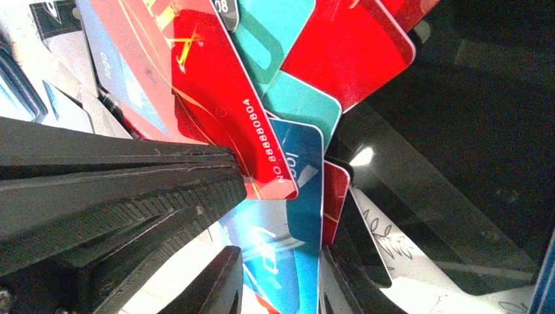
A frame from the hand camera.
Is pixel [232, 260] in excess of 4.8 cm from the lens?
yes
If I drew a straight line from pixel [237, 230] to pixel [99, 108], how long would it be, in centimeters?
approximately 9.7 cm
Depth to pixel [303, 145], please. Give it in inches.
approximately 3.1 in
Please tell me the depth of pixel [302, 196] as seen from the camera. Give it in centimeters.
approximately 8.7 cm
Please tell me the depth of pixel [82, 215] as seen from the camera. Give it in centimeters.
approximately 6.0 cm
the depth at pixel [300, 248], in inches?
approximately 3.8 in
